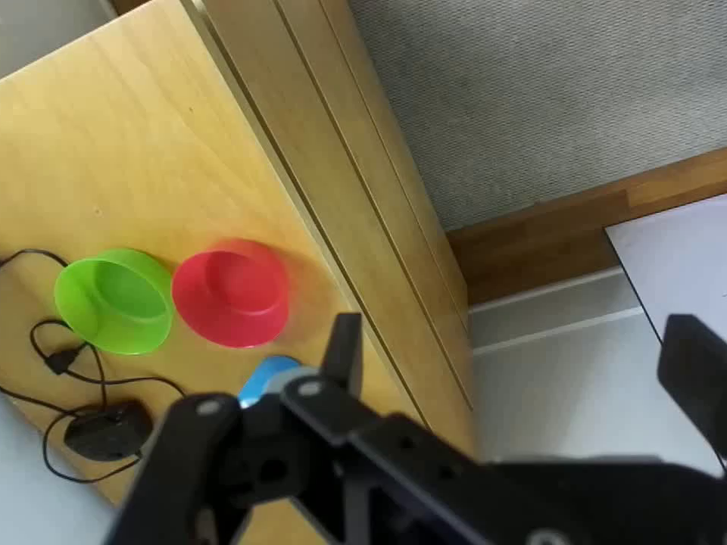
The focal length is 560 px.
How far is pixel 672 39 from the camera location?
1099 millimetres

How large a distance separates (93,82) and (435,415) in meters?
0.57

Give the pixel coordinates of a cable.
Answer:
[65,358]

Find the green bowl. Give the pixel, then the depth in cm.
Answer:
(114, 300), 64.0 cm

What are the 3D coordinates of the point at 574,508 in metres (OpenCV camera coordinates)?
(0.032, 0.036, 0.083)

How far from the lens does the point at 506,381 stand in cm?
122.4

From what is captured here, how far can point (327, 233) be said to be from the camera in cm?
60.1

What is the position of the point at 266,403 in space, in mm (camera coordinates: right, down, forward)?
(-20, 28, 120)

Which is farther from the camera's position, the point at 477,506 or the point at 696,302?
the point at 696,302

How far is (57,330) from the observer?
2.221 feet

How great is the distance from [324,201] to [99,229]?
0.763 ft

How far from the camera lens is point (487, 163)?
4.244ft

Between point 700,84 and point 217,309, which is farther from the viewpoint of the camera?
point 700,84

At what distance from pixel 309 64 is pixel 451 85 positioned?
1.861 feet

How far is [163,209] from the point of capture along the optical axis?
0.57m

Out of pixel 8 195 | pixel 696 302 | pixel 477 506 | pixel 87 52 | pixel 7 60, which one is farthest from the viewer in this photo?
pixel 696 302

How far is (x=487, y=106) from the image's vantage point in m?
1.22

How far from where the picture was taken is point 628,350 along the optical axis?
1147mm

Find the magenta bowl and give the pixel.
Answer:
(229, 294)

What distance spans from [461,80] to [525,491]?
122.6 centimetres
